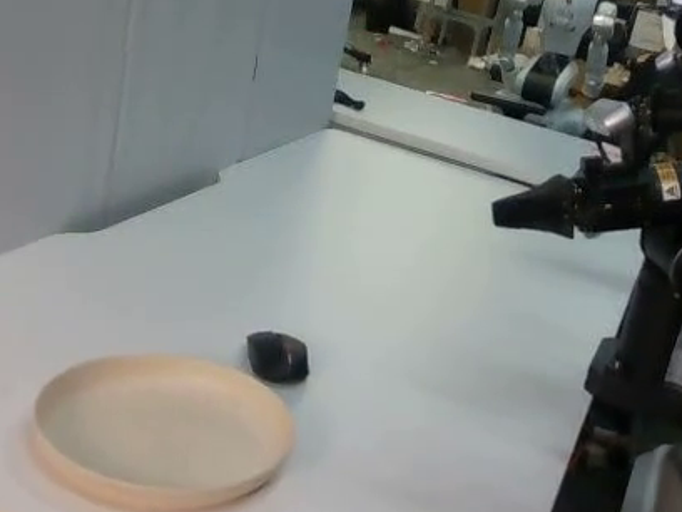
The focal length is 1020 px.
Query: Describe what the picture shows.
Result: A white table holds a shallow beige plate and a small dark object, with a black robot gripper at the right and a cluttered workspace in the background.
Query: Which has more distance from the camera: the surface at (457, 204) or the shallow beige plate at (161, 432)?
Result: surface at (457, 204)
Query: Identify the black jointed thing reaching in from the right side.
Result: It is a robot arm with a gripper.
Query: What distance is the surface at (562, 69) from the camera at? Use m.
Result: 3.90
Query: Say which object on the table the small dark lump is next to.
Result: The small dark lump is next to the round plate.
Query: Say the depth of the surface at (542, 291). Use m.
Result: 1.32
